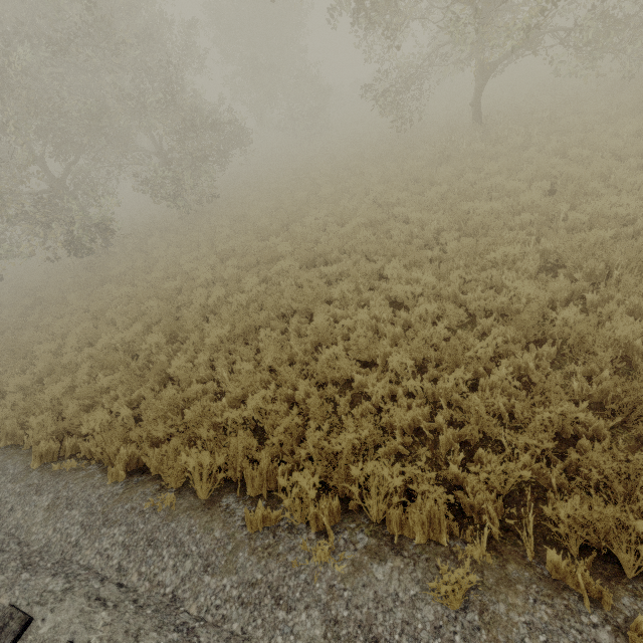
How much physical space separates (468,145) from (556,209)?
20.7 ft

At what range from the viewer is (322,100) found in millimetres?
28281

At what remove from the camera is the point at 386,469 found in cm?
391

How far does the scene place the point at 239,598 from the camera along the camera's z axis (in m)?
3.38

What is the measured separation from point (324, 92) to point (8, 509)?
33501mm

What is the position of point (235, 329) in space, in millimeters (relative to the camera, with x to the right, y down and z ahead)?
(-1973, 173, 7383)

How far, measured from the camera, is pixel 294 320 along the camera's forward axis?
7422 millimetres

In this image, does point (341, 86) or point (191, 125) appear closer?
point (191, 125)

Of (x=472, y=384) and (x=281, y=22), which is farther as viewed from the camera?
(x=281, y=22)

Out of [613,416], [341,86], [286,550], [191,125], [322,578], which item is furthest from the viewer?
[341,86]

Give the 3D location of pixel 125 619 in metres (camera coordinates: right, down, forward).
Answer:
(-2.11, 3.20, 3.45)

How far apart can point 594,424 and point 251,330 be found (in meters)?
6.29

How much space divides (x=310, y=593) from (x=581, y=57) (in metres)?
17.3

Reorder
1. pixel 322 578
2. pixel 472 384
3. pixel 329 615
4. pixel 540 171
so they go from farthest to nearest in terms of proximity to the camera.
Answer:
1. pixel 540 171
2. pixel 472 384
3. pixel 322 578
4. pixel 329 615

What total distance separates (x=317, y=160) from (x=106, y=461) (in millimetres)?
20129

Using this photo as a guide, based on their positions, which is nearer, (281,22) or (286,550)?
(286,550)

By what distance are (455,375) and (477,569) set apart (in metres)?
2.49

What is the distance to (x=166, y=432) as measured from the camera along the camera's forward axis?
19.0 feet

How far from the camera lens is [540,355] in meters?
4.92

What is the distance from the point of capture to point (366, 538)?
3557mm

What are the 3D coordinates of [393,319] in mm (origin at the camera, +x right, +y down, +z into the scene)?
(1504, -32, 6730)

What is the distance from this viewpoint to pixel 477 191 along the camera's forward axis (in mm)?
9445

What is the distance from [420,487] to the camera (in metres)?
3.71
